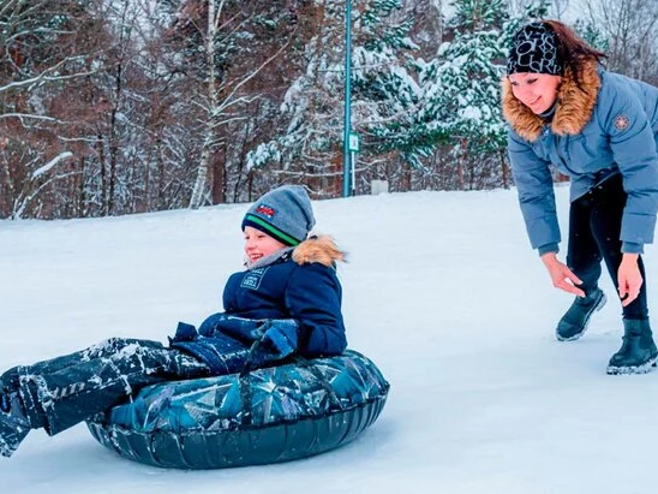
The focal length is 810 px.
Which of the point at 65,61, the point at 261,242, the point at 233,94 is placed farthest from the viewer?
the point at 233,94

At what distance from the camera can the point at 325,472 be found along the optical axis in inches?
88.0

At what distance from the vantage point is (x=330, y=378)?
2432 mm

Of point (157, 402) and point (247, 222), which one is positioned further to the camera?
point (247, 222)

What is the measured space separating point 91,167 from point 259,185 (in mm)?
5720

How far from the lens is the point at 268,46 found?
2199cm

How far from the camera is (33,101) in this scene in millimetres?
18189

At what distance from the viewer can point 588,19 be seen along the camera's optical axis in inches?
1400

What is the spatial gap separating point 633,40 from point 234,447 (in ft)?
121

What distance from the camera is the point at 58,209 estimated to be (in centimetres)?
2630

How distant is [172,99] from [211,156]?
3.00 metres

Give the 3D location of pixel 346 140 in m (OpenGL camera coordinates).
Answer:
(0.34, 2.11, -16.03)

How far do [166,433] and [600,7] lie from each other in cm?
3737

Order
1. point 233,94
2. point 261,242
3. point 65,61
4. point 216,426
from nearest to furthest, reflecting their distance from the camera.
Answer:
point 216,426, point 261,242, point 65,61, point 233,94

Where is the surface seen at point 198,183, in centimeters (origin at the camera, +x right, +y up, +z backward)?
(-310, 152, -1933)

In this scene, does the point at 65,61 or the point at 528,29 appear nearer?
the point at 528,29

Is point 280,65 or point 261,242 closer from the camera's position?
point 261,242

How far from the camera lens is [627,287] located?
9.88ft

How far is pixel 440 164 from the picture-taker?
1269 inches

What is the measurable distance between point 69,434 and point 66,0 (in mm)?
15108

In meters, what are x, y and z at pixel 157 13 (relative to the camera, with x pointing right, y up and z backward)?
(-4.58, 6.24, -21.71)

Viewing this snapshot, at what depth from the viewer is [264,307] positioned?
270 cm

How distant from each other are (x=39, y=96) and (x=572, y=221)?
16945 millimetres
